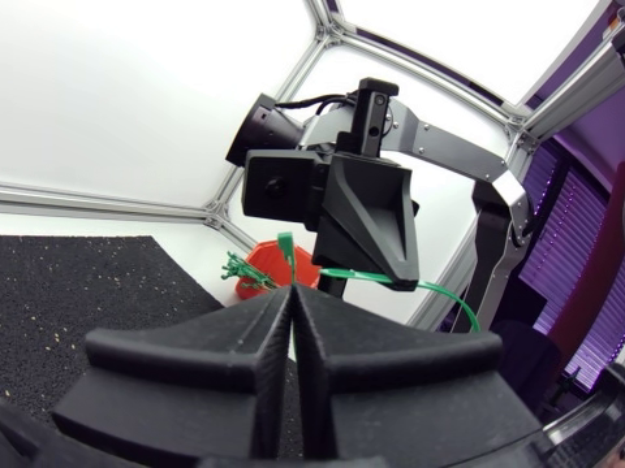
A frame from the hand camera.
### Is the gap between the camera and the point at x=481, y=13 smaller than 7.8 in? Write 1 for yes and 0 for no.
0

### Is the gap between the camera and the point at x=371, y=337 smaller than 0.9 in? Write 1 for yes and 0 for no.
0

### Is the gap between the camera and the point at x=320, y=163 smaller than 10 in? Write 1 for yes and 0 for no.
1

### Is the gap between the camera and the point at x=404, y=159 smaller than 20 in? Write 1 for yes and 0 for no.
0

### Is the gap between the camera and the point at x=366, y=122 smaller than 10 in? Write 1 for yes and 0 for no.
1

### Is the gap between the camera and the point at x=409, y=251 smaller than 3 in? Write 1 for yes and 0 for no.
0

